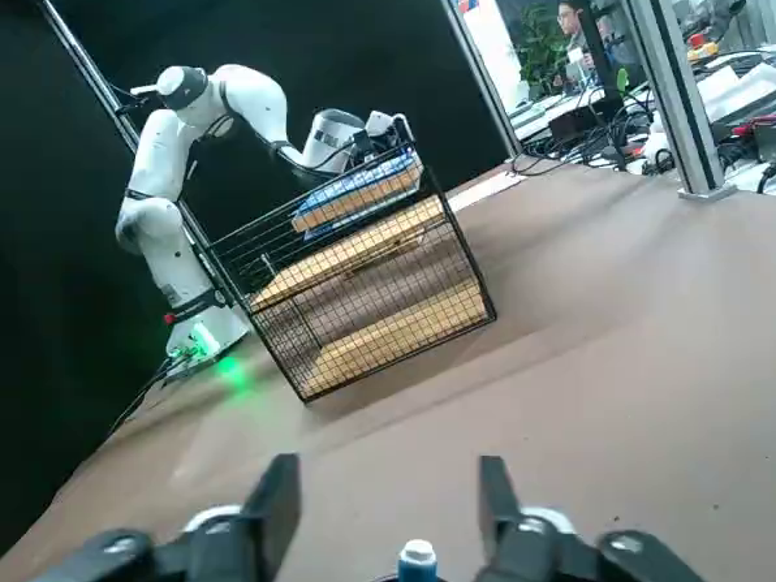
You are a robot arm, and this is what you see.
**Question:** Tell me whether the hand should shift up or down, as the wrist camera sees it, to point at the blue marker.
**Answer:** Shift down, then it points at the blue marker.

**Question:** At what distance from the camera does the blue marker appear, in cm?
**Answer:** I'd estimate 16.4 centimeters.

